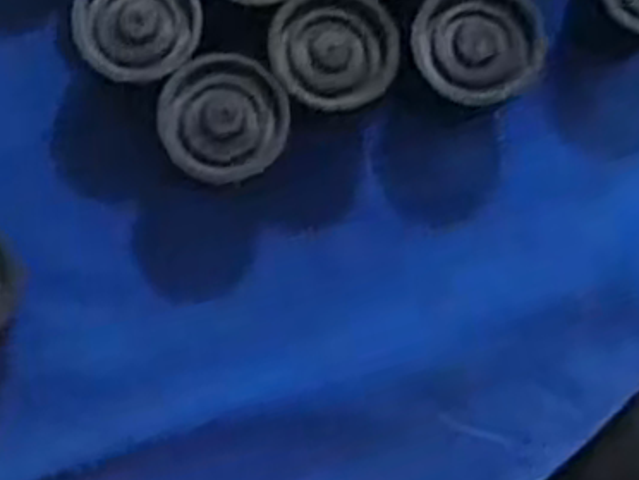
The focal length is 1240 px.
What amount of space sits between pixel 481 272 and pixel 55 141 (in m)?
0.129

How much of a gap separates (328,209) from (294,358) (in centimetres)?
4.4

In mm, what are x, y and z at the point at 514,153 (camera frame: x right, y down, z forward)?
(56, -25, 376)

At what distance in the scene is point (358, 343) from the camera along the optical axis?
35.9cm

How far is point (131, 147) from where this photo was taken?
14.17 inches

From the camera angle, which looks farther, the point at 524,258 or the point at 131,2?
the point at 524,258

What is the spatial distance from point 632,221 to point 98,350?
0.160 m

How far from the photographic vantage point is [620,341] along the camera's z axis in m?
0.368

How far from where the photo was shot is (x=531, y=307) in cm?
37.1

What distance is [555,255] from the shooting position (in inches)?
14.82

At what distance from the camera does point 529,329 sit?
0.368m

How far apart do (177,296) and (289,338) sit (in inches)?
1.32

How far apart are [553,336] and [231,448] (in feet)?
0.317

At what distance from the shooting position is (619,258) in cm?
37.8

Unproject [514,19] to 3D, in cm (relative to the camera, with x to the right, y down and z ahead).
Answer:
(5.3, -6.0, 34.9)

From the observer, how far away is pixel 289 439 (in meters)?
0.350

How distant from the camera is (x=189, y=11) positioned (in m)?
0.338

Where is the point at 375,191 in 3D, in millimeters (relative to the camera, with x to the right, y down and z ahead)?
(16, -14, 367)

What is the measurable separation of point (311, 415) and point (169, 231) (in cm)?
6.5

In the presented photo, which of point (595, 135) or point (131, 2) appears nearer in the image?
point (131, 2)
